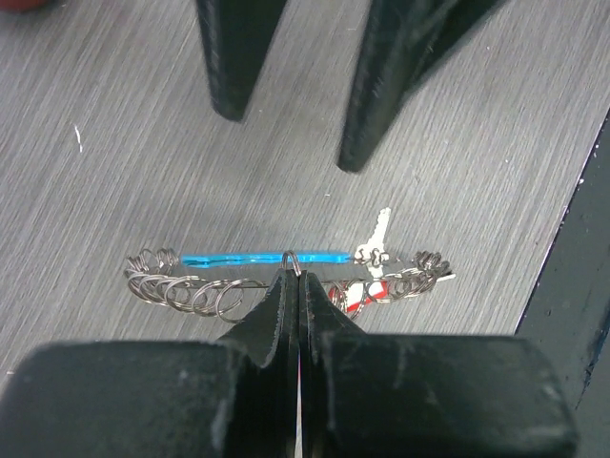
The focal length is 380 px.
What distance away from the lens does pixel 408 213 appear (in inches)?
11.39

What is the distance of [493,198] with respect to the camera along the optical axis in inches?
11.42

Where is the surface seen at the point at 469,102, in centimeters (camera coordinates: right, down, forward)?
(13.0, -10.2, 29.6)

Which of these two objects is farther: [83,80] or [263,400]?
[83,80]

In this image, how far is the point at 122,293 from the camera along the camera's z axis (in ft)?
0.935

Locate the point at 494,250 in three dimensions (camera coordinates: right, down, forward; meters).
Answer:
(0.145, 0.015, 0.287)

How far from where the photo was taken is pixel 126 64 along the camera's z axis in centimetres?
29.8

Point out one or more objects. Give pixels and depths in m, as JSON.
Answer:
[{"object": "curved blue tag", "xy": [257, 259], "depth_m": 0.286}]

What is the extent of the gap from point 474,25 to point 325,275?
0.661 feet

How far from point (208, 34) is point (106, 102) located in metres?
0.233

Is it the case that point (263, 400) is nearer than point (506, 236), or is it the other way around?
point (263, 400)

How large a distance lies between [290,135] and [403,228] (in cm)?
11.4

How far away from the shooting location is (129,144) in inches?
11.56

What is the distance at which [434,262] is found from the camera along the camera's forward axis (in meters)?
0.284

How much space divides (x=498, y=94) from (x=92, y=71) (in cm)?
32.7

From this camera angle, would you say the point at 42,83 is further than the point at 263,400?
Yes

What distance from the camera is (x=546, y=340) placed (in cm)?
28.1

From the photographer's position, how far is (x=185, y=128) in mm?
294
